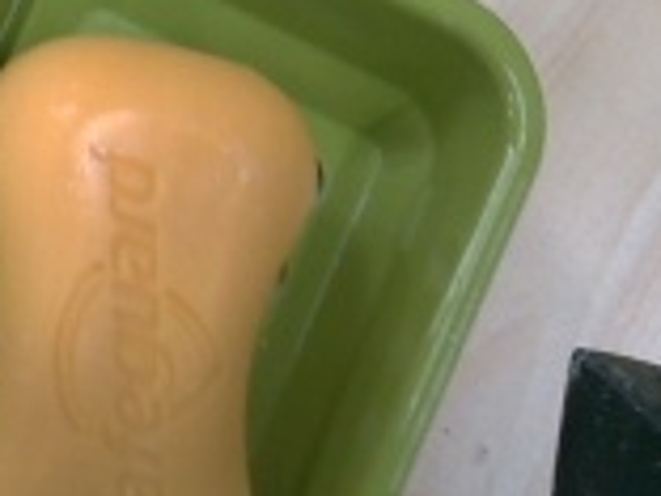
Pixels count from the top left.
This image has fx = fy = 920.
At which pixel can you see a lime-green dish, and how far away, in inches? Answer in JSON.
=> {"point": [438, 163], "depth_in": 6.4}
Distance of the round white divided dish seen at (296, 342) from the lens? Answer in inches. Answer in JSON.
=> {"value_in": null}
